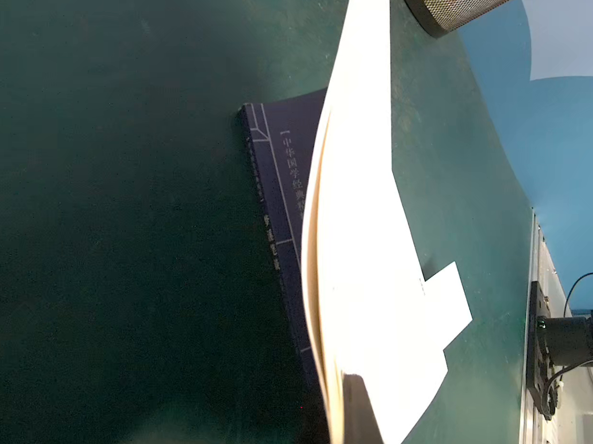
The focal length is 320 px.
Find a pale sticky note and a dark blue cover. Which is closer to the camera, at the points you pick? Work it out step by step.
Pale sticky note: pixel (446, 300), depth: about 27.7 cm
Dark blue cover: pixel (277, 168), depth: about 14.5 cm
Comparison: 14.5 < 27.7
Closer to the camera: dark blue cover
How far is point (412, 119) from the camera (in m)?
0.31
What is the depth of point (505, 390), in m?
0.33
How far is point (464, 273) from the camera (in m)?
0.32
